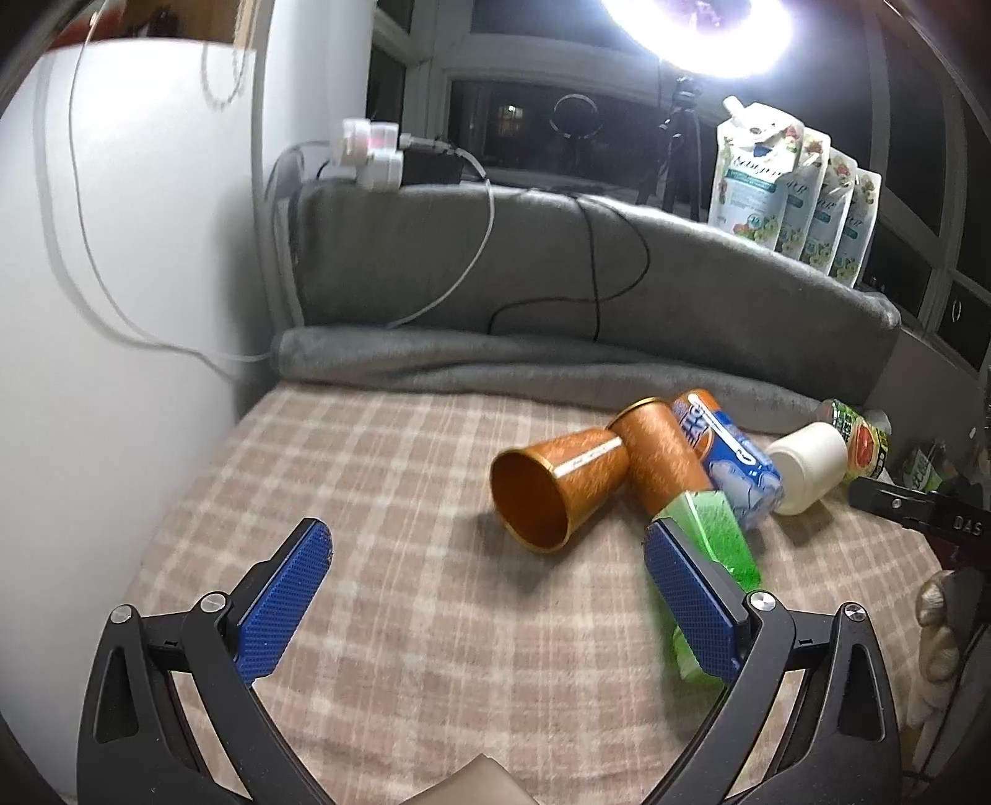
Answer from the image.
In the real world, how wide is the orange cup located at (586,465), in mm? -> It measures about 59 millimeters.
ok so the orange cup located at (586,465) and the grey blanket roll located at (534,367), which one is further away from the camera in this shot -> The grey blanket roll is the more distant one.
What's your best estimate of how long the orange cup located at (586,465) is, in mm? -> Looks like 94 millimeters.
